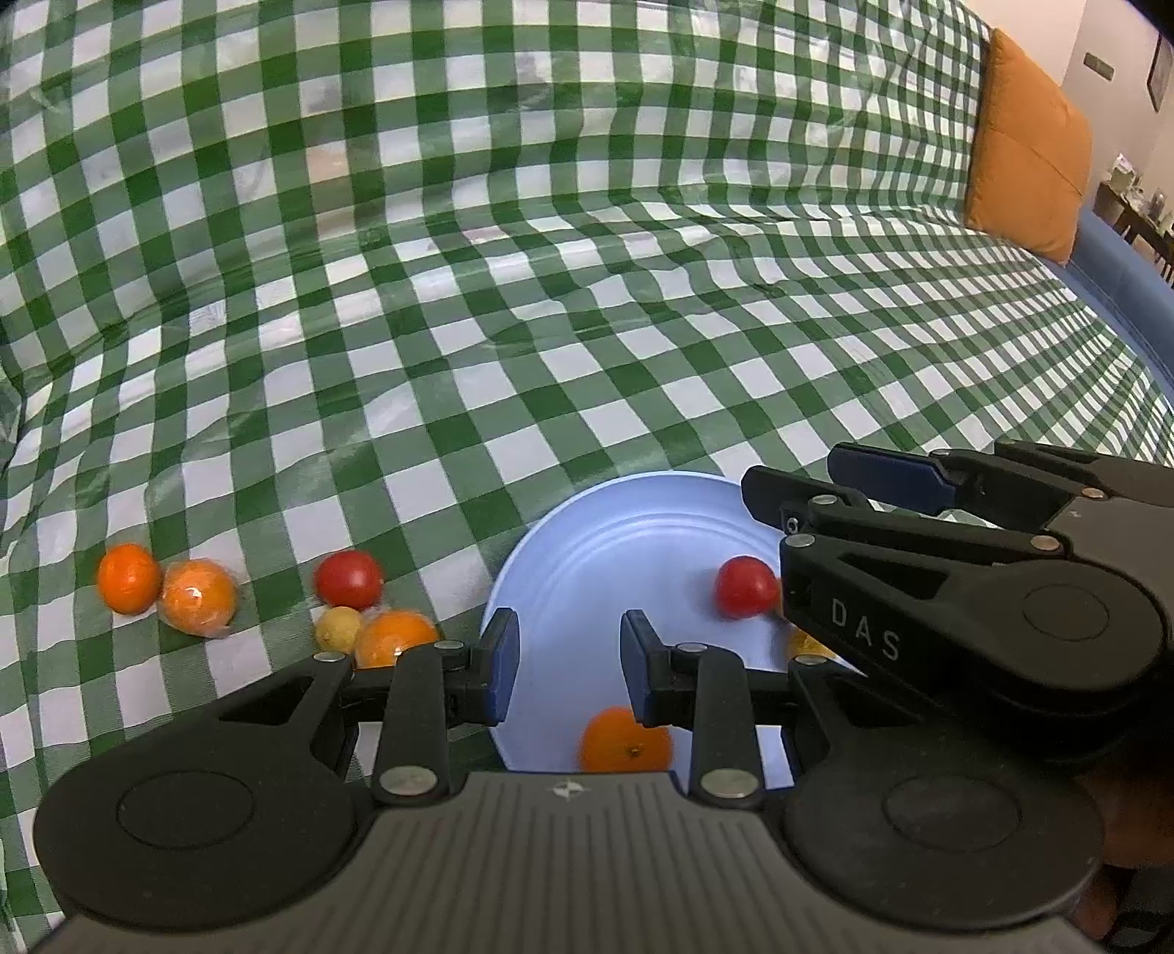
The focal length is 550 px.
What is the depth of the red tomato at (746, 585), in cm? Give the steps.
True size ≈ 3.0 cm
Opposite edges: (746, 556), (746, 618)
Size in pixels = 618 − 556 = 62 px
Distance = focal length × true size ÷ size in pixels = 550 × 3.0 ÷ 62 = 26.6 cm
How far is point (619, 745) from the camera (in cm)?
19.9
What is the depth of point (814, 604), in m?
0.113
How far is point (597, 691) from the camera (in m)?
0.237
